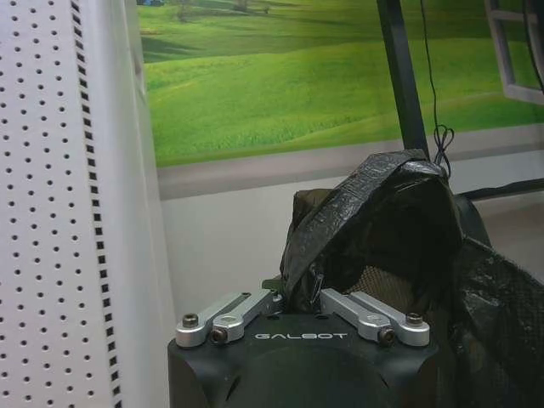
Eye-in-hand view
Tell which is farther away: point x=525, y=147 or point x=82, y=303.
Answer:
Point x=525, y=147
What is the distance between point x=192, y=159 and point x=263, y=135, measured point to point? Roughly is fine.
Answer:
8 inches
Depth estimate for point x=337, y=113, please. Roughly is fine.
Answer:
37 inches
What depth would a depth sensor at the camera report for point x=286, y=65? Roughly is fine.
Answer:
37 inches
Any idea how far point x=233, y=184 is from point x=337, y=113? Roughly is fine.
Answer:
14 inches
Could you tell me how far apart point x=525, y=147 and point x=286, y=65 really are? Roughly is fine.
Answer:
31 inches
What's the depth to point x=192, y=159? Roughly is fine.
Answer:
34 inches
Camera distance of point x=233, y=184? Roughly is fine.
Answer:
34 inches
